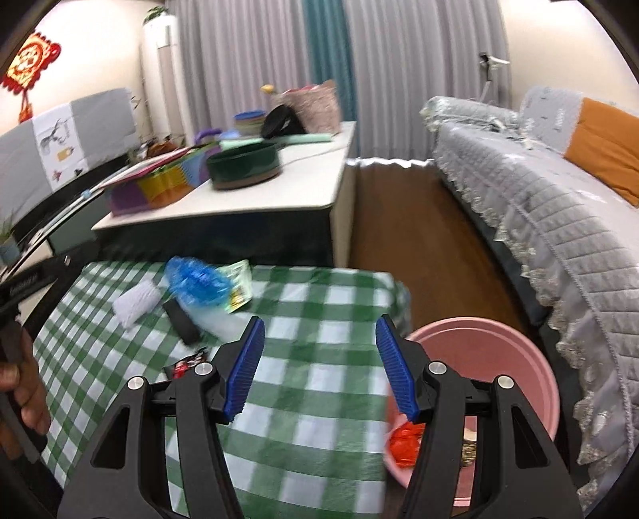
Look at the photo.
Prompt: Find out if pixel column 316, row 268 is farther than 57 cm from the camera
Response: no

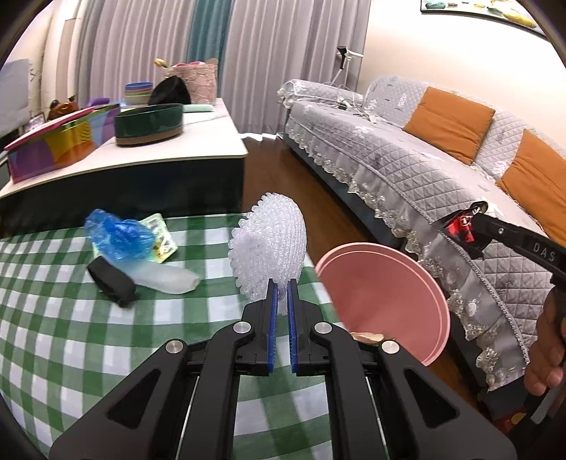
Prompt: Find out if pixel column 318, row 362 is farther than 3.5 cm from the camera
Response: yes

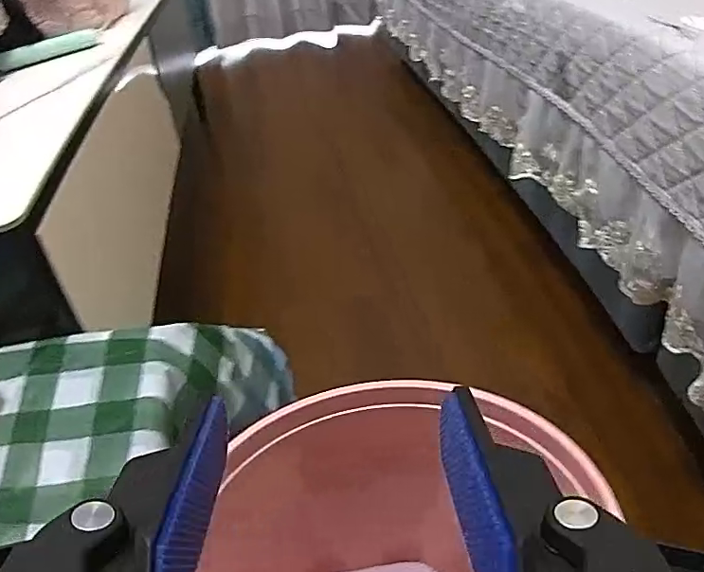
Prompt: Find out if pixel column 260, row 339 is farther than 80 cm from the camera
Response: no

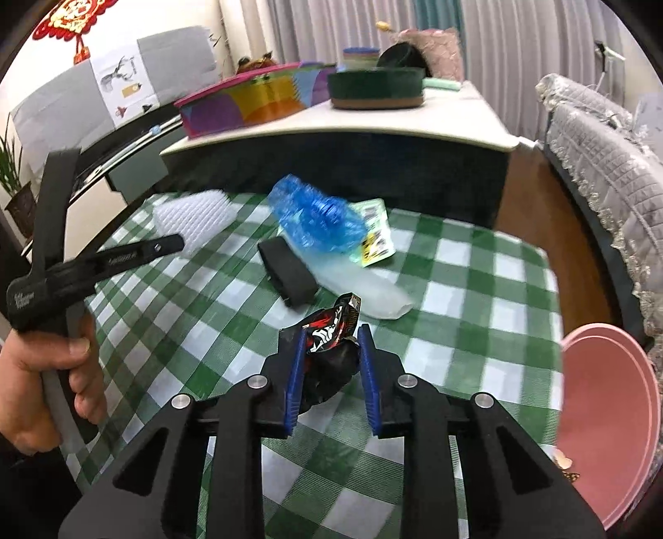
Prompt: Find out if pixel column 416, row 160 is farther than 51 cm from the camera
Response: no

